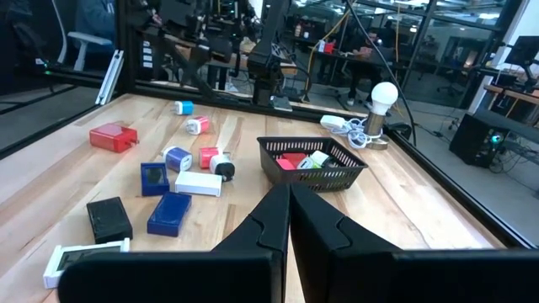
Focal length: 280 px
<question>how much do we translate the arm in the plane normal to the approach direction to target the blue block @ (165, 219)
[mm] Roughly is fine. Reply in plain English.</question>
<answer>127 millimeters to the left and 122 millimeters down to line up with the blue block @ (165, 219).</answer>
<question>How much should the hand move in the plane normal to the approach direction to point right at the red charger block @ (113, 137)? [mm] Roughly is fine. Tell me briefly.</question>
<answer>Shift 261 millimeters to the left and 76 millimeters down.</answer>
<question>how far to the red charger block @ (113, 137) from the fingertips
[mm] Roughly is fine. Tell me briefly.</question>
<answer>Looks like 421 millimeters.</answer>
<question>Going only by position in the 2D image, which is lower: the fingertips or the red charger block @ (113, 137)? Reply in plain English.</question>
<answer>The fingertips are lower in the 2D image.</answer>
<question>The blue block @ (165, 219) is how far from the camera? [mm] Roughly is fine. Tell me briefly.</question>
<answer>I'd estimate 306 millimeters.</answer>
